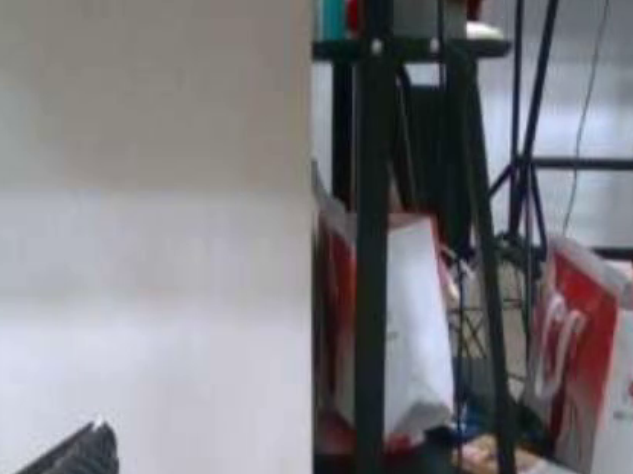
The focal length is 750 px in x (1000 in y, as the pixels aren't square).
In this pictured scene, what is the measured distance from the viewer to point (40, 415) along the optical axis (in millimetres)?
848

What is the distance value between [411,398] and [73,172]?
540mm

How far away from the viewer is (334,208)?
116.6 centimetres

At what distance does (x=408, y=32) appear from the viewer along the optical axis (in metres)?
0.95

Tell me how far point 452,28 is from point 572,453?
571 millimetres

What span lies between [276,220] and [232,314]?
3.75 inches

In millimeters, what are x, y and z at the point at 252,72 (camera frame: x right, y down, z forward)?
(-65, -128, 813)

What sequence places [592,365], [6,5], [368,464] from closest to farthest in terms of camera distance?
[6,5]
[368,464]
[592,365]

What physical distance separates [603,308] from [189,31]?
71.2 centimetres

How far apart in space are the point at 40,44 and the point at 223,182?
0.21 m

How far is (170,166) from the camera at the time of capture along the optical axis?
32.25 inches

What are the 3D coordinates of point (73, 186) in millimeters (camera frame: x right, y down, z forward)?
(-257, -38, 817)

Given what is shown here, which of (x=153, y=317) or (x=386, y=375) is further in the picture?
(x=386, y=375)

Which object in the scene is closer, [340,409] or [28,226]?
[28,226]

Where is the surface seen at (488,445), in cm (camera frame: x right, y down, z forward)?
(28.2, 25.6, 117.2)

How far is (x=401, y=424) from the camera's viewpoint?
1122mm

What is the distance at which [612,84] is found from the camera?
2925 millimetres

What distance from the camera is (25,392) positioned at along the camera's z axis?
84.4cm

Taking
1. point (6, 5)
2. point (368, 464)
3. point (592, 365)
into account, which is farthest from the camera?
point (592, 365)

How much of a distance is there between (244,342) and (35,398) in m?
0.24

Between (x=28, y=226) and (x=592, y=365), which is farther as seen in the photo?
(x=592, y=365)

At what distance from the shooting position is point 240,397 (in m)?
0.86

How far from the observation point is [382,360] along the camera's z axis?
992 mm
